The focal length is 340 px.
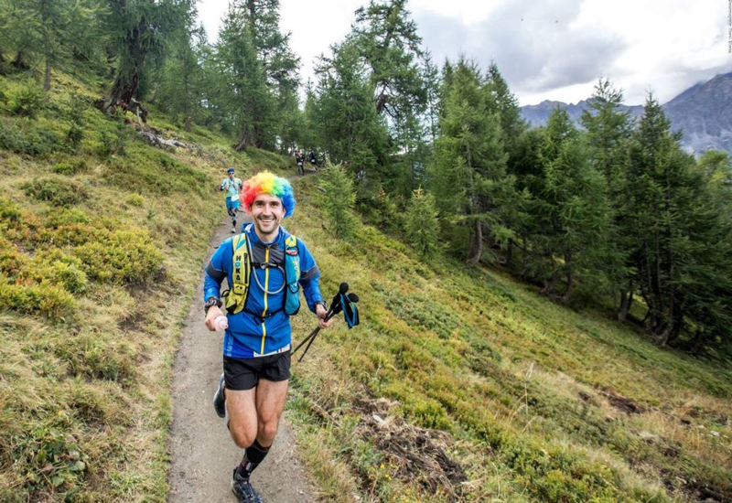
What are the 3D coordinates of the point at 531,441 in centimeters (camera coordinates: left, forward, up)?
(-335, 682, -385)

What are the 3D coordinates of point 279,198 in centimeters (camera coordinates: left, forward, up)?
(90, 352, 55)

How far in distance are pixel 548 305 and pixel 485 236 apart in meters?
10.9

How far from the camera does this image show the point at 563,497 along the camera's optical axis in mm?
5668

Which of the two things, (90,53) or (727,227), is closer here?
(90,53)

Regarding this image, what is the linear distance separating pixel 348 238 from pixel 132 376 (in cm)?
1410

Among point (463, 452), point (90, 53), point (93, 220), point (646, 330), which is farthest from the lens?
point (646, 330)

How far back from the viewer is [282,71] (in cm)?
3825

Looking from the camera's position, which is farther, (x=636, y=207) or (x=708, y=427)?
(x=636, y=207)

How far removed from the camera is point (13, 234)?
674 centimetres

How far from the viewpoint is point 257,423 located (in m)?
3.26

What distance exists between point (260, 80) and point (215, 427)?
31.4m

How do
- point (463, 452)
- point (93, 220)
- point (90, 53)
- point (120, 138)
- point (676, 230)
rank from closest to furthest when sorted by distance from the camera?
point (463, 452) < point (93, 220) < point (120, 138) < point (90, 53) < point (676, 230)

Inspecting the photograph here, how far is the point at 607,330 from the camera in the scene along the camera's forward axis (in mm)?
24078

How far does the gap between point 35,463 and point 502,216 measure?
27514 mm

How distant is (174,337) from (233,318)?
12.8 ft

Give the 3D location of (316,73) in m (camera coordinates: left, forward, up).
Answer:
(4.07, 27.44, 14.51)

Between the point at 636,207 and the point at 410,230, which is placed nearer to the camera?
the point at 410,230

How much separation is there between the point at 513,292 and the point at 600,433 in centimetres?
1556

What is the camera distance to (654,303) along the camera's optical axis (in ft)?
89.9

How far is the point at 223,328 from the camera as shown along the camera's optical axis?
300cm

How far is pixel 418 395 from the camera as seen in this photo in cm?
710

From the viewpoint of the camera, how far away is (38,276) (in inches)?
224
